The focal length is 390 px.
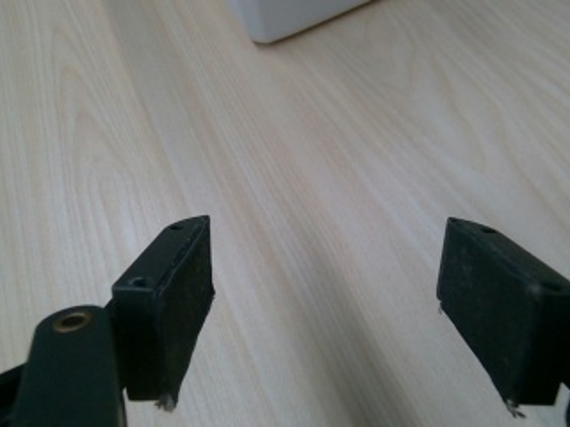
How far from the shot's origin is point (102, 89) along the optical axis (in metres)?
0.234

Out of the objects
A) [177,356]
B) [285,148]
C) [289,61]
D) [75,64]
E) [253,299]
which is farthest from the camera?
[75,64]

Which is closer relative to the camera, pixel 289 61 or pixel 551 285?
pixel 551 285

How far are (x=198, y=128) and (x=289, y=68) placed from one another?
0.205ft

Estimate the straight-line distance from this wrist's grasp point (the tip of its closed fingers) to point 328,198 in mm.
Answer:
74

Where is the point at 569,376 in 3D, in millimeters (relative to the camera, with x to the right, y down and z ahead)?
(50, 29, 67)

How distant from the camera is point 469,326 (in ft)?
0.284

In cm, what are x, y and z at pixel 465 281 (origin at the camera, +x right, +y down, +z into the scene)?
(4.1, 1.6, 8.8)

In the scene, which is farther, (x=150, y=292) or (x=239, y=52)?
(x=239, y=52)

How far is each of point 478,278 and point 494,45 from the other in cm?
18.1

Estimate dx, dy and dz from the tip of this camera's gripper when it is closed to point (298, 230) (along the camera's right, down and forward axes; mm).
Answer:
(-3, 1, 68)

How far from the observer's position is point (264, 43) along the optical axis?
0.759ft

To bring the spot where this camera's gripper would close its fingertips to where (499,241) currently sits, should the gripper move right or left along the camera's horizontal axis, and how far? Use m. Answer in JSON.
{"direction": "right", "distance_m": 0.037}

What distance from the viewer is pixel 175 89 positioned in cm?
22.6

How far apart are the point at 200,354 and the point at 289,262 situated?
0.055 meters

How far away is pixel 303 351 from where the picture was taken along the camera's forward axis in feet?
0.519

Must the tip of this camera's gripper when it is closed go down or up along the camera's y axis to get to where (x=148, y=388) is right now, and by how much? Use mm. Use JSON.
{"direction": "down", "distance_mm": 26}

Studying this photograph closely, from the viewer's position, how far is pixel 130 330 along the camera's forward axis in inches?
2.71

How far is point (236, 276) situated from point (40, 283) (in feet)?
0.324

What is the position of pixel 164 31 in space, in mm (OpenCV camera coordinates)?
(-77, -117, 247)

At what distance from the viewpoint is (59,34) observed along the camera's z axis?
0.853 feet

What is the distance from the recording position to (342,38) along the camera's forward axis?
0.739 ft

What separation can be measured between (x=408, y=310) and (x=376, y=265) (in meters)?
0.022

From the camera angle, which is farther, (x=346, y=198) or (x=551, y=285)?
(x=346, y=198)

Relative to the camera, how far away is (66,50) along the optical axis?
253mm

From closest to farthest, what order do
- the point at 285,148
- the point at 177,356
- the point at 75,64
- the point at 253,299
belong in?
the point at 177,356 → the point at 253,299 → the point at 285,148 → the point at 75,64

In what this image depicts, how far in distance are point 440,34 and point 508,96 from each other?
0.054 meters
